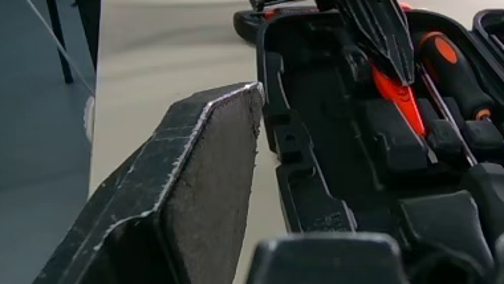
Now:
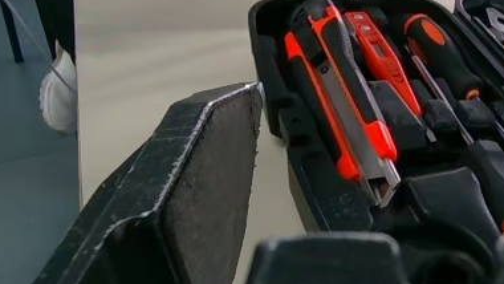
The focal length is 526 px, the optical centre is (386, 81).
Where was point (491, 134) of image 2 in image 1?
[497, 156]
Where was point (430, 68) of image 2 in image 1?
[440, 87]
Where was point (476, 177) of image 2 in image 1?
[475, 201]
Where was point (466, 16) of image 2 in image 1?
[483, 34]
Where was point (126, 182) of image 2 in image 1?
on the gripper
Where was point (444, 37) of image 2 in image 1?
[458, 56]
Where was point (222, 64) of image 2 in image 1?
[229, 83]
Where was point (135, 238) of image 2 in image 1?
on the gripper
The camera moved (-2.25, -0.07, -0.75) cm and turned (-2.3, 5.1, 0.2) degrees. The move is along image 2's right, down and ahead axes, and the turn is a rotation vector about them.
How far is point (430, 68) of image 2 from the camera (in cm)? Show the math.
Same point in image 1: (440, 87)
Lens distortion: small
Without the rotation = (440, 87) rotated by (2.3, -5.1, -0.2) degrees = (393, 66)
Parallax in x = 393 - 430 = -37 px
Pixels from centre = 393 - 386 = 7 px
Depth = (focal length · move right - pixels from centre · move ahead) / parallax = (526 · (-2.25) - 7 · (-0.75)) / (-37) = (-1183.5 - (-5.25)) / (-37) = -1178.25 / (-37) = 31.8 cm
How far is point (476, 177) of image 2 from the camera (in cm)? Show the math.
Same point in image 1: (475, 201)
Lens distortion: small
Without the rotation = (475, 201) rotated by (2.3, -5.1, -0.2) degrees = (427, 178)
Parallax in x = 427 - 476 = -49 px
Pixels from centre = 427 - 386 = 41 px
Depth = (focal length · move right - pixels from centre · move ahead) / parallax = (526 · (-2.25) - 41 · (-0.75)) / (-49) = (-1183.5 - (-30.75)) / (-49) = -1152.75 / (-49) = 23.5 cm
